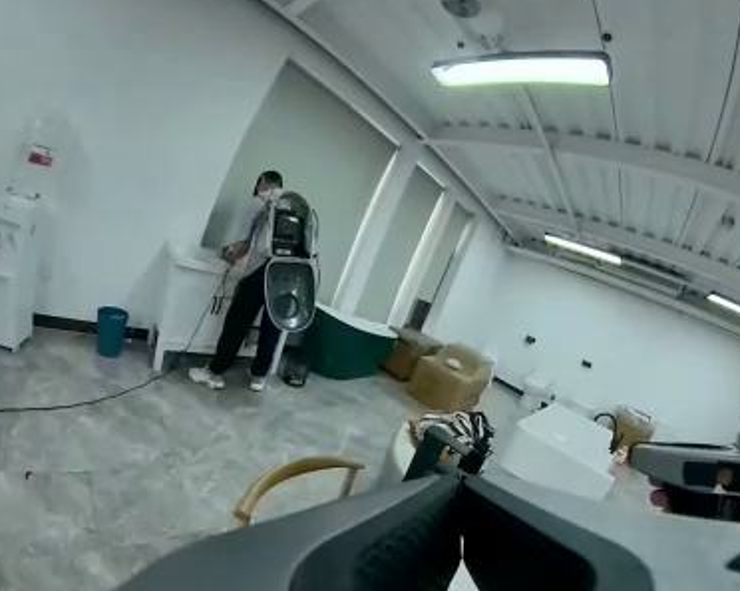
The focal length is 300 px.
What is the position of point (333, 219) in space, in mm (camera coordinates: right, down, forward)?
(-373, -744, 3035)

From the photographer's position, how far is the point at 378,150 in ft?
10.081

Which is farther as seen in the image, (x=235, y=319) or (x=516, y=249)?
(x=516, y=249)

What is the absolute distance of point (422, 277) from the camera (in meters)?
3.976

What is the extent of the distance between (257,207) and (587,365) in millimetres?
4665

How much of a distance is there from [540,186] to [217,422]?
376.5 centimetres

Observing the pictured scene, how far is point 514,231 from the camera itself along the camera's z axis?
4.433 meters

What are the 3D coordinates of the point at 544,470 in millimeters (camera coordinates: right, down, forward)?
(1012, 1071, 1425)

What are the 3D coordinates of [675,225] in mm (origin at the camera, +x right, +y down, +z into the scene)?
(2984, -826, 2034)

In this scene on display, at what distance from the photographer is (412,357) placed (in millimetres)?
3165

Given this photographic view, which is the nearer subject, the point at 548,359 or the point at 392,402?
the point at 392,402

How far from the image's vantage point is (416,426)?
5.066ft

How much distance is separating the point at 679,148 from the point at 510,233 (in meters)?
3.272

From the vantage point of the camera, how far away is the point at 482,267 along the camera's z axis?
459.6 centimetres

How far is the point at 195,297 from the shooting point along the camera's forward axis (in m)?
1.949

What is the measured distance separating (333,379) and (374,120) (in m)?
2.511

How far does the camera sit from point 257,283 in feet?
6.290

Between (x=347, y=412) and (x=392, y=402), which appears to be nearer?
(x=347, y=412)

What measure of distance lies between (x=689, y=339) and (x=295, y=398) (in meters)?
5.025

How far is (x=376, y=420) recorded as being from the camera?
7.406 ft

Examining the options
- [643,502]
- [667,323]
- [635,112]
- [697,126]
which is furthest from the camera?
[667,323]

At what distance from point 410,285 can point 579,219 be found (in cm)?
236.4

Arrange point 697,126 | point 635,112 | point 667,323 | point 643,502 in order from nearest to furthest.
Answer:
1. point 697,126
2. point 635,112
3. point 643,502
4. point 667,323
